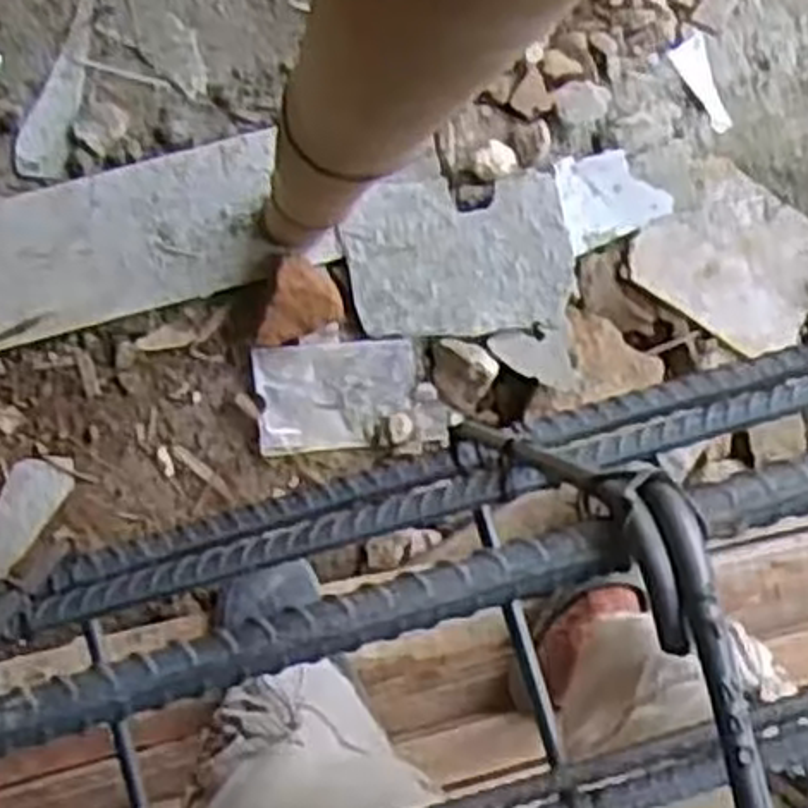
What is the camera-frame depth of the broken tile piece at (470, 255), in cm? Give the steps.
Edge pixels: (343, 253), (574, 255)
Physical size across the line of sight ≈ 24.6 cm
Size in the image = √((574 - 343)² + (255 - 253)²) = 231 px
Focal length ≈ 1210 px
Depth = focal length × physical size / size in the image = 1210 × 24.6 / 231 = 128.9 cm
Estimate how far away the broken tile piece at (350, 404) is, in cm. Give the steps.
Edge pixels: (257, 425), (448, 408)
Physical size across the line of sight ≈ 20.9 cm
Size in the image = √((448 - 257)² + (425 - 408)²) = 192 px
Depth = focal length × physical size / size in the image = 1210 × 20.9 / 192 = 131.7 cm
